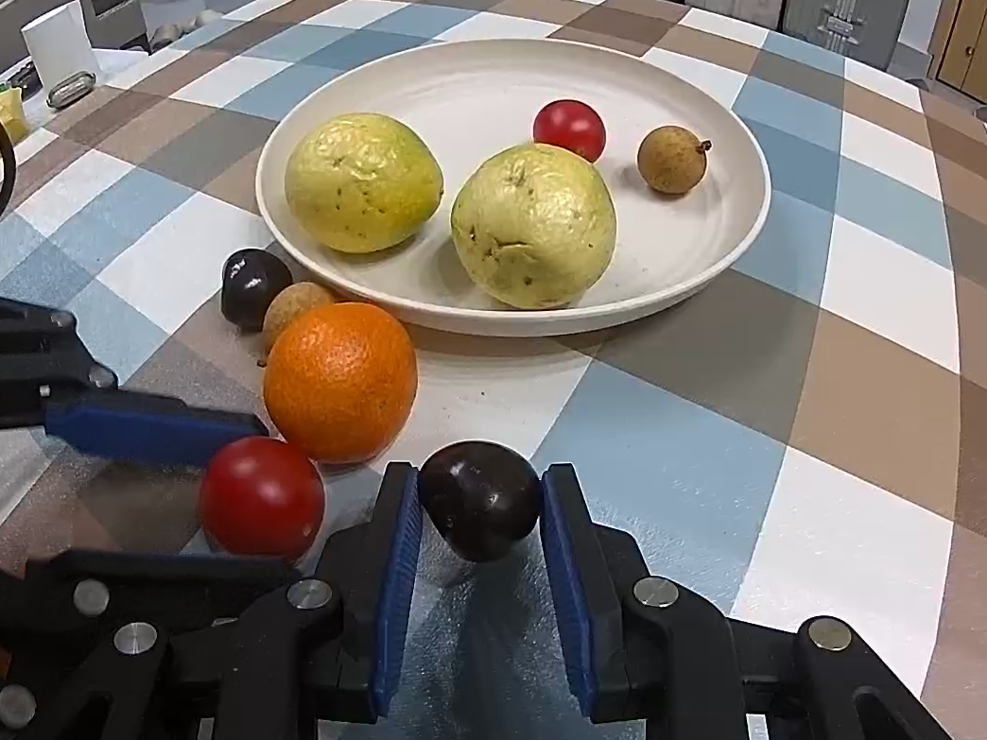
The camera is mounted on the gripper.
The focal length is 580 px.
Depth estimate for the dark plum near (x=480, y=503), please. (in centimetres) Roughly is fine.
12 centimetres.
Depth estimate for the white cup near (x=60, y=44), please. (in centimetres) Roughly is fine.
58 centimetres.
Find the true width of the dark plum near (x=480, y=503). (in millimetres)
25 millimetres.
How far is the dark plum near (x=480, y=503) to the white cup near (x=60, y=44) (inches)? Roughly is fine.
35 inches.
